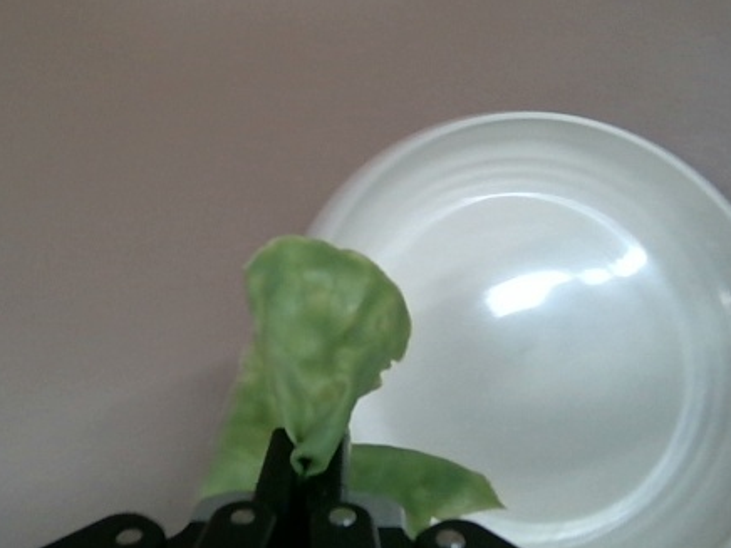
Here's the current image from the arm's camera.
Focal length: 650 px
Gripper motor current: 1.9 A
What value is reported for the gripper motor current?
The reported gripper motor current is 1.9 A.
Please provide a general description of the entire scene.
A black gripper at the lower edge of the view is holding a green leaf, with more green leaf visible behind it. A shiny white plate with nothing at its centre but a reflection of light rests on a plain, greyish-brown surface.
The spot at [191, 116] is it farther from camera than the spot at [671, 528]?
Yes.
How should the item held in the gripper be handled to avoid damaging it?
Gently, with a light grip.
How far does the spot at [654, 203] lie from the point of view of this shot in cm? Round it. Answer in a sentence.
In this image, the depth of the spot at [654, 203] is roughly 29 centimeters.
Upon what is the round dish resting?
A plain, dull-coloured flat surface.
15 centimeters — is the spot at [431, 233] closer than that to the camera?
No.
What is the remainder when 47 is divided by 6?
The remainder when 47 is divided by 6 is 5.
Which sits in front relative to the camera, the spot at [84, 7] or the lettuce at pixel [319, 354]? Answer in a sentence.
Of the spot at [84, 7] and the lettuce at pixel [319, 354], the one in front from the camera's view is the lettuce at pixel [319, 354].
